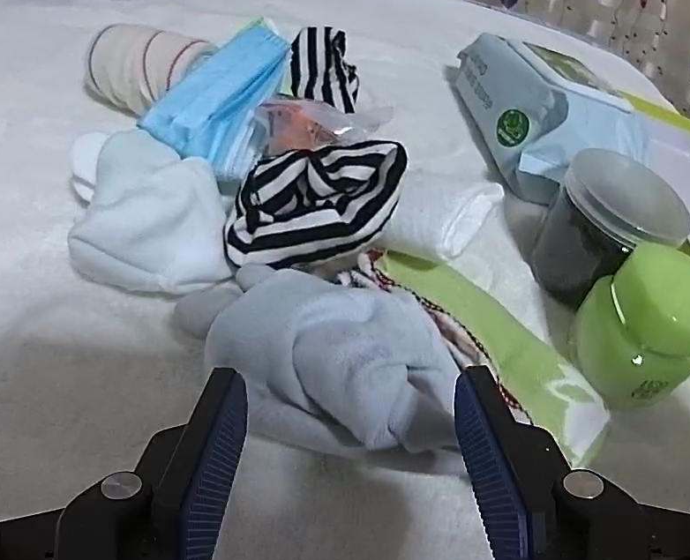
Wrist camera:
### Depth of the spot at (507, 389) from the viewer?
It's 17.1 centimeters away.

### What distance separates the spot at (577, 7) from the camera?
About 75.8 centimeters from the camera.

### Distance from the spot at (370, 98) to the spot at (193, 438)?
Around 30.1 centimeters, point to point.

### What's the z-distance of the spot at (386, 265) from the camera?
The depth is 19.4 centimeters.

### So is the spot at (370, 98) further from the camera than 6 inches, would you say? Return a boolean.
True

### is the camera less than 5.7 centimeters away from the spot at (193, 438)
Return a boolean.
False

